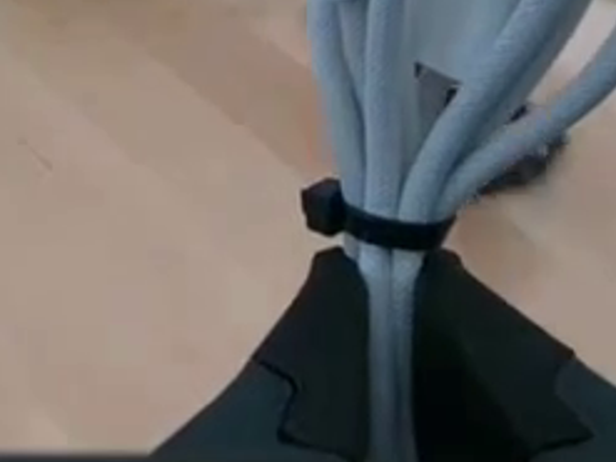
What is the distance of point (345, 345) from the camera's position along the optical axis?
82 mm

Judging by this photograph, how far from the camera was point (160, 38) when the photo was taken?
1.290 ft

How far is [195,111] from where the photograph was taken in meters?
0.370

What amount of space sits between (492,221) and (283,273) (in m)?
0.096

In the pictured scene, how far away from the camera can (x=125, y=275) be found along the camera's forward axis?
32.0cm

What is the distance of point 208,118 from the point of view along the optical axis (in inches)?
14.55

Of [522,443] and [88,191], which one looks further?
[88,191]

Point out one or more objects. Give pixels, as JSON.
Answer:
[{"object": "black tie", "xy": [357, 213]}, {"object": "white bundled USB cable", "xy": [470, 1]}]

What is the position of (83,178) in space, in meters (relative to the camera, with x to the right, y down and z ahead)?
(-0.095, -0.023, 0.344)

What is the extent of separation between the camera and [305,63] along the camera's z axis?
0.395 metres

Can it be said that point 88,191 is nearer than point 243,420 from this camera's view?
No

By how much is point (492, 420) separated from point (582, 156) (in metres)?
0.336

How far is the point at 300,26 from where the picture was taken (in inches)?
16.13

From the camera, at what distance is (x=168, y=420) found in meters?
0.291

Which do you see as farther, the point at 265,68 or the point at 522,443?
the point at 265,68

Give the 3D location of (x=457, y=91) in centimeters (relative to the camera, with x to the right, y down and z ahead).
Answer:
(1.7, -1.6, 9.4)

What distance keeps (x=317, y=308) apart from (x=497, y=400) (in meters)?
0.026

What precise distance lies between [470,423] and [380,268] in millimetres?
28
